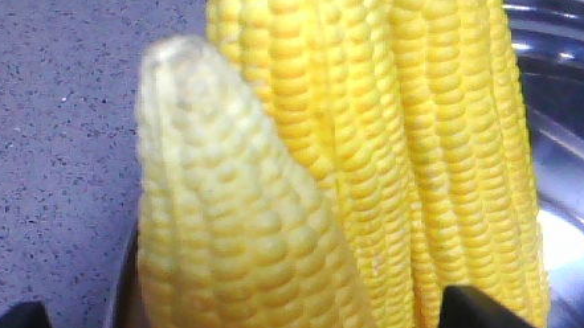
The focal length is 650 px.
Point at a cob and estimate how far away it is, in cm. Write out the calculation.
Position in the image: (254, 298)
Edges: (151, 322), (352, 258)
Apparent span = √((352 − 151)² + (322 − 258)²) = 211 px
Real span ≈ 4.1 cm
Depth = focal length × real span ÷ apparent span = 650 × 4.1 ÷ 211 = 12.6 cm
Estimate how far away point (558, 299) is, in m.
0.254
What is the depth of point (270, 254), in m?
0.115
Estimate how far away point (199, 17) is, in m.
0.372
